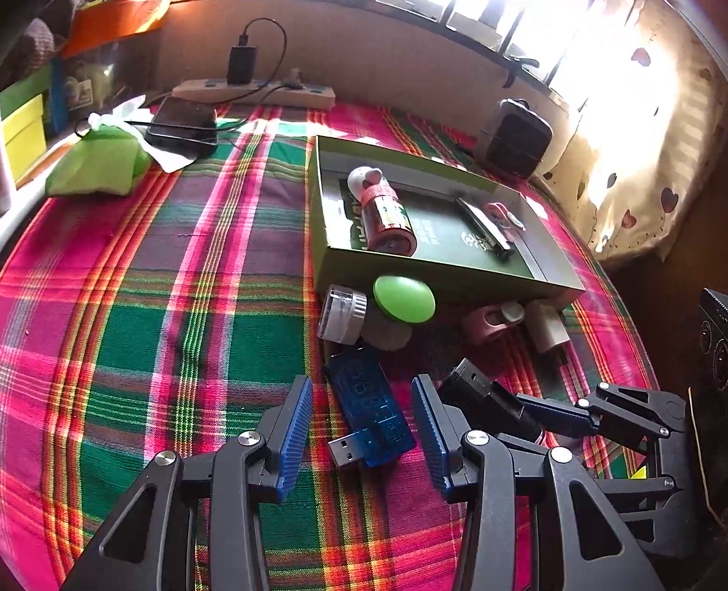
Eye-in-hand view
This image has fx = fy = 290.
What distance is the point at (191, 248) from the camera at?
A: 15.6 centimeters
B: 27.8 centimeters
A

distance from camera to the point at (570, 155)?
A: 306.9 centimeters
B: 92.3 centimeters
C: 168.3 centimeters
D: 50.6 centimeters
D

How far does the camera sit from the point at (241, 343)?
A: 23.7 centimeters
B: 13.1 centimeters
B

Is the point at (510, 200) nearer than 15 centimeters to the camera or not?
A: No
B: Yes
A

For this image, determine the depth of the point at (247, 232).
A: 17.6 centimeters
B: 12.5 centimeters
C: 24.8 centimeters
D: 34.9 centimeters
A

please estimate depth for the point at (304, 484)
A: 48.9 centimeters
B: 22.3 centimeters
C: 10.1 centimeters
C

